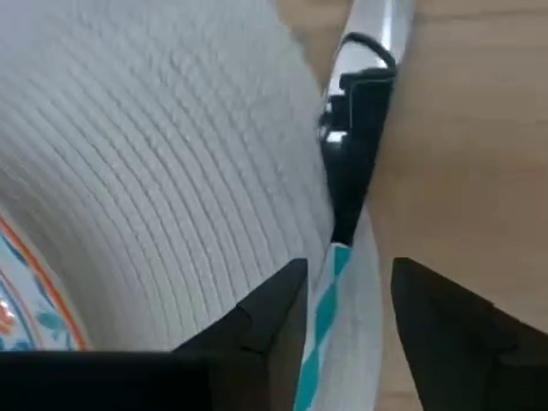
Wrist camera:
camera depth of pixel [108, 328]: 5.2 inches
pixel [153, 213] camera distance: 4.9 inches
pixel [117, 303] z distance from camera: 5.2 inches
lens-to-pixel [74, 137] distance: 4.7 inches
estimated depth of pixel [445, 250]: 4.4 inches
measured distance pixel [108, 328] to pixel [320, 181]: 3.4 inches
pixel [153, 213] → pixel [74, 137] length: 1.3 inches
